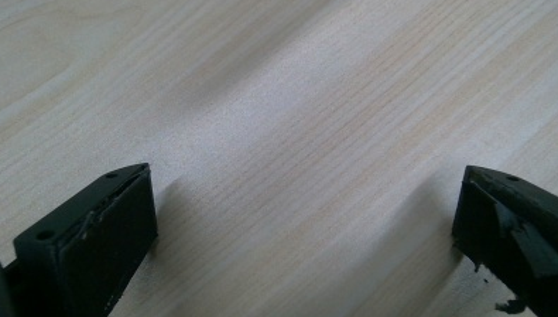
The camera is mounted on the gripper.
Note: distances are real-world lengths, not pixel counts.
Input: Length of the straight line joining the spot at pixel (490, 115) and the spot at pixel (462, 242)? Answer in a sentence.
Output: The spot at pixel (490, 115) and the spot at pixel (462, 242) are 5.6 centimeters apart.
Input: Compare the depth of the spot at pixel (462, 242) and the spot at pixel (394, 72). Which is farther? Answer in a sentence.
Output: From the camera's viewpoint, the farther of the spot at pixel (462, 242) and the spot at pixel (394, 72) is the spot at pixel (394, 72).
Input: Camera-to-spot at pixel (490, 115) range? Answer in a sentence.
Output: In this image, the depth of the spot at pixel (490, 115) is roughly 11.7 centimeters.
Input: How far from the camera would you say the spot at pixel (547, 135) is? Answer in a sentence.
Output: The spot at pixel (547, 135) has a depth from the camera of 11.5 centimeters.
